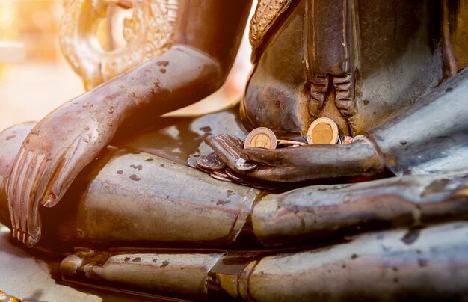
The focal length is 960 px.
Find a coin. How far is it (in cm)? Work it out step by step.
Location: (261, 138)
Edges: (245, 139), (276, 138)
Size in pixels = sqrt((276 - 245)^2 + (139 - 138)^2) = 31 px
Real size: about 2.6 cm
Depth = focal length * real size / size in pixels = 960 * 2.6 / 31 = 80.5 cm
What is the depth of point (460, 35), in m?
0.810
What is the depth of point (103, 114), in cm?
82.3
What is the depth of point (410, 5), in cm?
80.9
